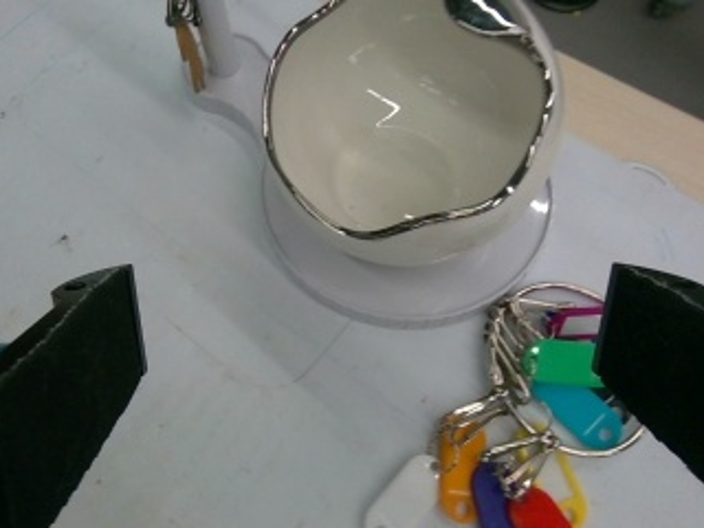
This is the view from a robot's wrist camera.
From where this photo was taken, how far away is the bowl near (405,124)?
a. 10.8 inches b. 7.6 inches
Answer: a. 10.8 inches
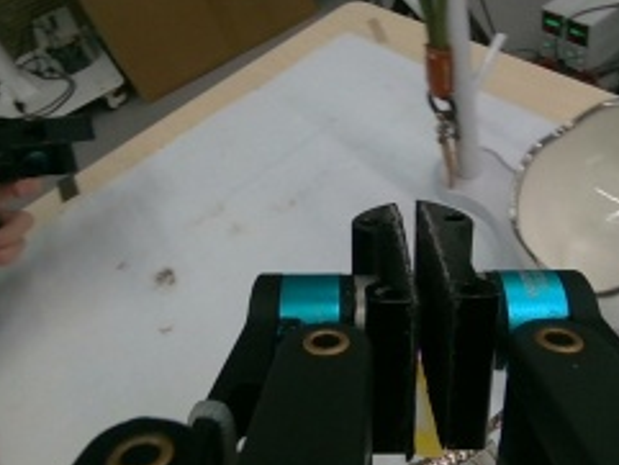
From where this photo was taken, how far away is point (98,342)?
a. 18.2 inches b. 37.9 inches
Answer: a. 18.2 inches
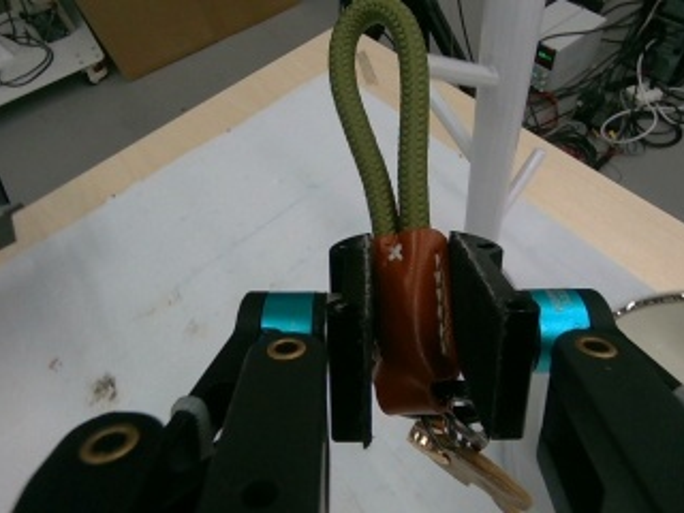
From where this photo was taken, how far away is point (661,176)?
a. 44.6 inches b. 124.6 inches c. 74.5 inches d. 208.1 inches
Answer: a. 44.6 inches
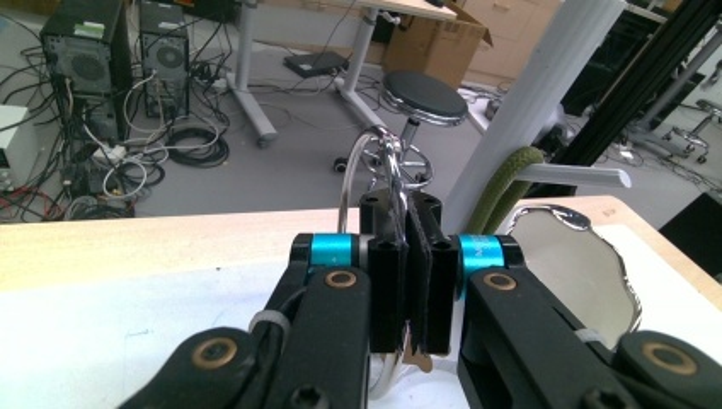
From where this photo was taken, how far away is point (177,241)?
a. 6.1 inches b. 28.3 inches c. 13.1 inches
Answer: c. 13.1 inches
